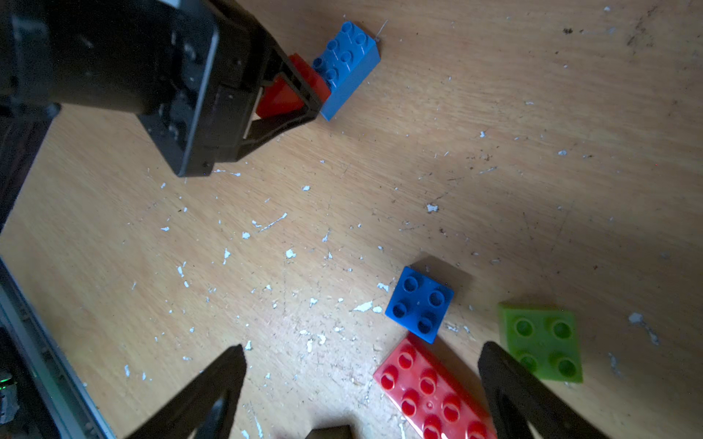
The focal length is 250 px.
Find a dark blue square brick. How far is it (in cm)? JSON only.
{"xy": [418, 303], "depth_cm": 14.7}
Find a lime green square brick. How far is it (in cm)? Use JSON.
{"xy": [541, 341], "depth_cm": 12.6}
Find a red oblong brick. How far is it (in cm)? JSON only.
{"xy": [434, 391], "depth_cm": 13.6}
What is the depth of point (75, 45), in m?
0.079
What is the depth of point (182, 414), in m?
0.068
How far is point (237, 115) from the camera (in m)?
0.113
